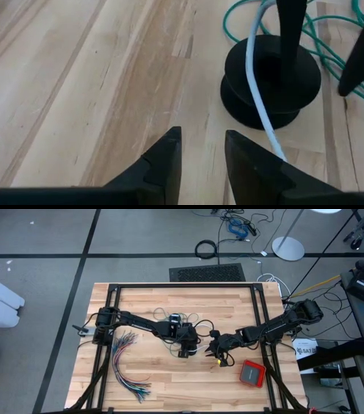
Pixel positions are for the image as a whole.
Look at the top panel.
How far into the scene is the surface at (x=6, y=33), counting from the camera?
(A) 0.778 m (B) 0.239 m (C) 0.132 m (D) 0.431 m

(B) 0.239 m

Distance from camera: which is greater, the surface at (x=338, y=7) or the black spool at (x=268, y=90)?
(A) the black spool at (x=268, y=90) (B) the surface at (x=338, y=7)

(B) the surface at (x=338, y=7)

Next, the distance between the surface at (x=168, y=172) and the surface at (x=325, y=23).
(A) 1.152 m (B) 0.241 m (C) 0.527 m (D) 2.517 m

(B) 0.241 m

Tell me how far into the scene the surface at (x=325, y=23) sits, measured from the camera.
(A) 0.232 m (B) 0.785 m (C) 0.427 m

(A) 0.232 m

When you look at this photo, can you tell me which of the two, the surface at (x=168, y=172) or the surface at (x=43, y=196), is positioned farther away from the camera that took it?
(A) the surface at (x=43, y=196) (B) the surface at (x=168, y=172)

(B) the surface at (x=168, y=172)

